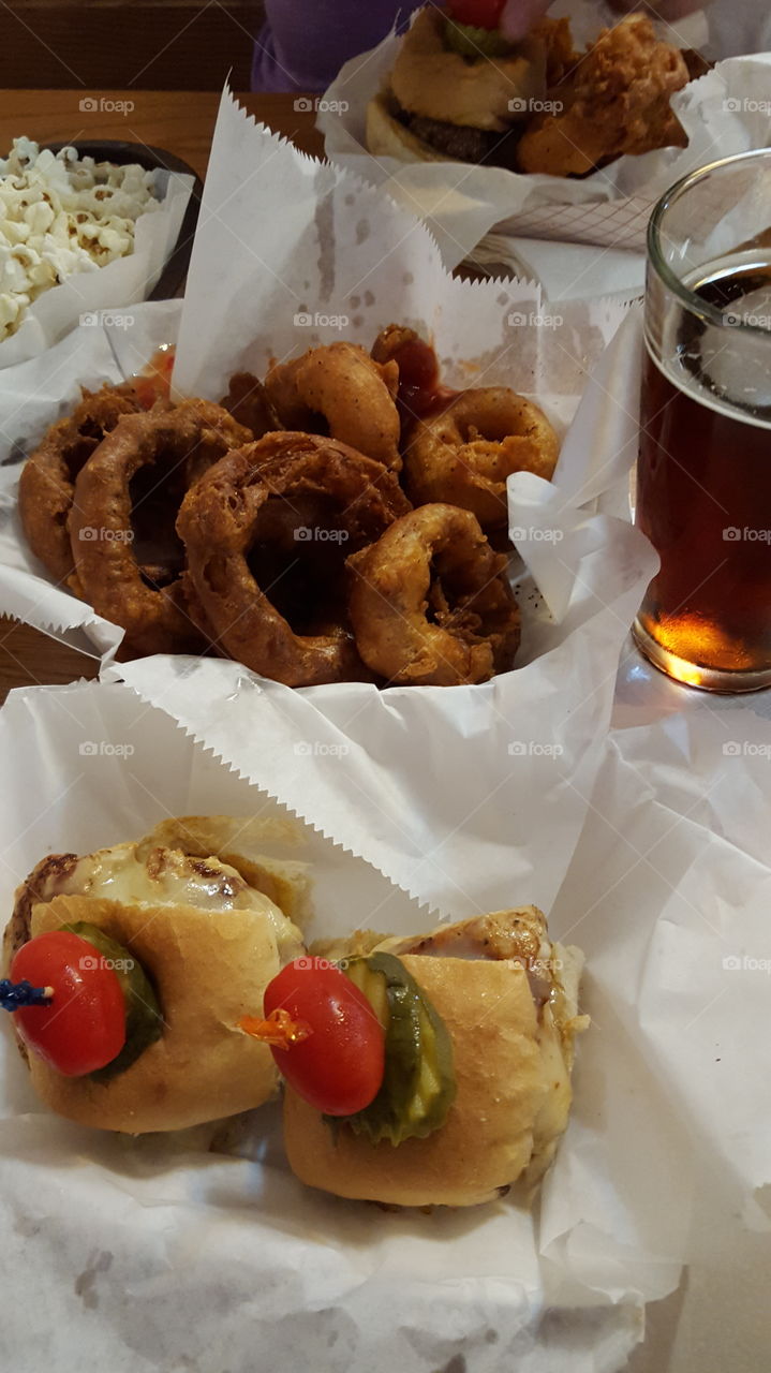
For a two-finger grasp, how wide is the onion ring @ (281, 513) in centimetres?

8.0

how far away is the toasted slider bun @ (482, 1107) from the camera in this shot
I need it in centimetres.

50.0

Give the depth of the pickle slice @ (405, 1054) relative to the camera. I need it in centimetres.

49.0

